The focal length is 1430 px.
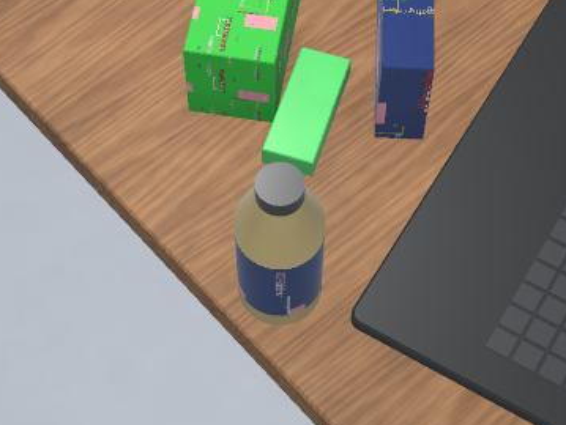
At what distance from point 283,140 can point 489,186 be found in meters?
0.147

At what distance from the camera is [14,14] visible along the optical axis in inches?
42.44

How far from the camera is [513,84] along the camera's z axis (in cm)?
103.5

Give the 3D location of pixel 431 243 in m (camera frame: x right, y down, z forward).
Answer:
(0.100, 0.021, 0.972)

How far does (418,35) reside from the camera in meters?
0.961

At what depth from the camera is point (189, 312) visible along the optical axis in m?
1.674

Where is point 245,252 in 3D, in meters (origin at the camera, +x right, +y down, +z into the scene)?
(-0.023, 0.025, 0.884)

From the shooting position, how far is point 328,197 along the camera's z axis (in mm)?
1003

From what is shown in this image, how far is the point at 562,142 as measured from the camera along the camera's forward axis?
1.011m

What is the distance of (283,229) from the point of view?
0.858 meters

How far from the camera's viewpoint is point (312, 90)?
1023 millimetres
